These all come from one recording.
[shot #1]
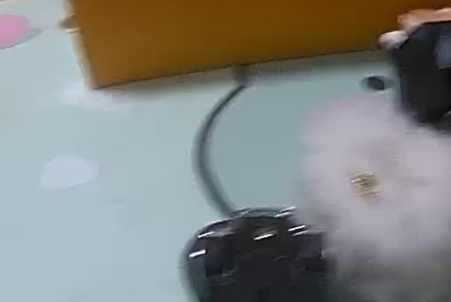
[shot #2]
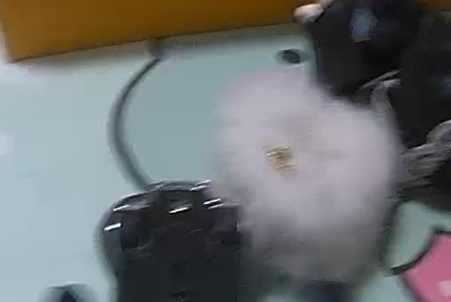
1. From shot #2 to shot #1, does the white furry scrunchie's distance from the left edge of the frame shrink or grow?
Grow
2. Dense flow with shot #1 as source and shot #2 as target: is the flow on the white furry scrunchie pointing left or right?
Left
